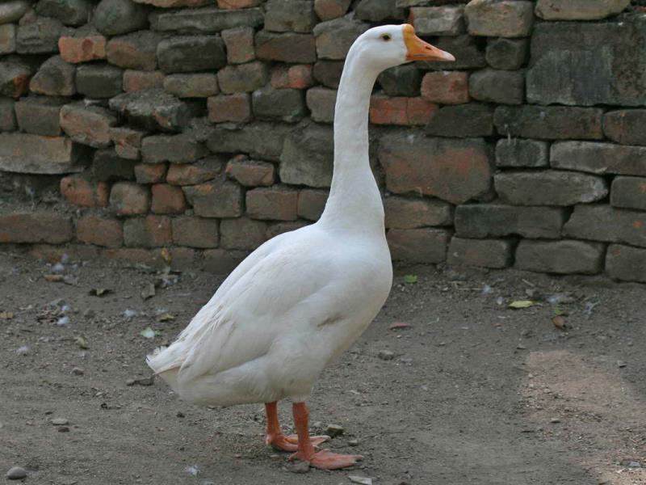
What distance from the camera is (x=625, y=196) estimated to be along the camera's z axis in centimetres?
608

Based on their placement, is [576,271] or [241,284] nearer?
[241,284]

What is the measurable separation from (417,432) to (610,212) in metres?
2.15

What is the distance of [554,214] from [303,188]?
1.67m

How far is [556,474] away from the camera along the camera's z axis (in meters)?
4.35

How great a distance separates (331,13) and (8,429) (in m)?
3.31

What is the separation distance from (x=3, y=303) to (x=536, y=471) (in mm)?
3807

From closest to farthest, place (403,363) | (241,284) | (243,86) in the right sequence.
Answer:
(241,284)
(403,363)
(243,86)

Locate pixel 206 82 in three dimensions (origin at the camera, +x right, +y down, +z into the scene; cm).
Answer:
(-78, -107, 677)

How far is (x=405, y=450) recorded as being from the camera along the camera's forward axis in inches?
182

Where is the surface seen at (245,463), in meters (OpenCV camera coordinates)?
(-0.34, 0.97, 4.43)

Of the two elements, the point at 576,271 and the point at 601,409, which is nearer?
the point at 601,409

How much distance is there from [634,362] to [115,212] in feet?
12.1

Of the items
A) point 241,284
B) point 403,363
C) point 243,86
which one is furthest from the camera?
point 243,86

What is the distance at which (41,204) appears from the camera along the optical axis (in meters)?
7.43

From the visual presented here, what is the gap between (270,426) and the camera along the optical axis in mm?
4613

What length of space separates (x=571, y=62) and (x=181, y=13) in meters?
2.59

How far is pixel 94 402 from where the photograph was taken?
17.0ft

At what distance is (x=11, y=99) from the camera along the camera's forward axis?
7312 millimetres

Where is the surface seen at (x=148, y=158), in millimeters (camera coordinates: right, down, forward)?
(-1210, -584, 6973)

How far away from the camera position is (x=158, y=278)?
700cm

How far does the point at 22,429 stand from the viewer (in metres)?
4.72

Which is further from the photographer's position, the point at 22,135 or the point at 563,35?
the point at 22,135
